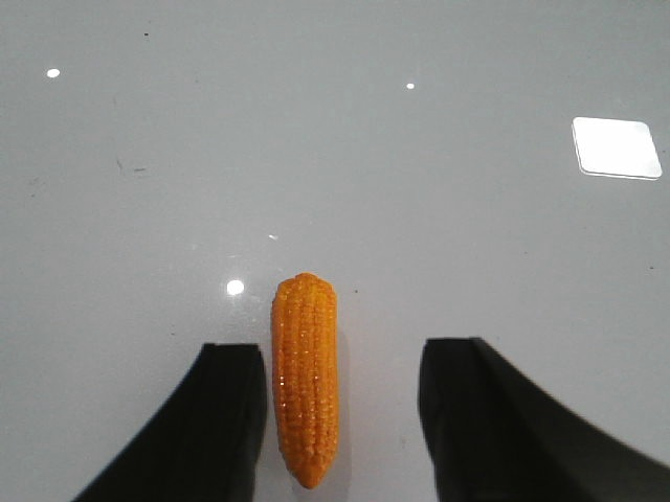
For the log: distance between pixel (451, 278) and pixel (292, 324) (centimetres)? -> 14.2 centimetres
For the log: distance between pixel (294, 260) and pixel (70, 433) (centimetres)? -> 19.5 centimetres
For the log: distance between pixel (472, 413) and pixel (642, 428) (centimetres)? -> 32.1 centimetres
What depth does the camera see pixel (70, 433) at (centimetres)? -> 33.9 centimetres
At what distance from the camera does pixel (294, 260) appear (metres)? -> 0.420 metres
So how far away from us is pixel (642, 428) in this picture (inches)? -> 13.4 inches
